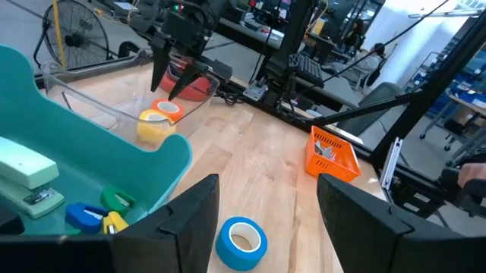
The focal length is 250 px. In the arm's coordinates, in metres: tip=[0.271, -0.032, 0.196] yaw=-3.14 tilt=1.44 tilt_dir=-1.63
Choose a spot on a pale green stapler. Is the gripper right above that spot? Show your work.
Pale green stapler: pixel (27, 168)
Where the gripper would land: below the picture
Offset right in the picture ≈ -0.169 m
Offset up in the picture ≈ 0.098 m
Picture right, in the arm's axes = (cos(yaw), sin(yaw)) = (cos(-3.14), sin(-3.14)) = (-1.000, -0.002)
Picture up, in the arm's axes = (-sin(yaw), cos(yaw)) = (0.002, -1.000)
Move = offset right · picture right + offset up · picture up = -0.169 · (-1.000, -0.002) + 0.098 · (0.002, -1.000) = (0.169, -0.098) m
New position = tip + move = (0.271, -0.032) + (0.169, -0.098) = (0.440, -0.130) m
Length of the move = √(0.169² + (-0.098)²) = 0.195 m
Lined up (within 0.02 m)? 0.195 ≥ 0.02, so no
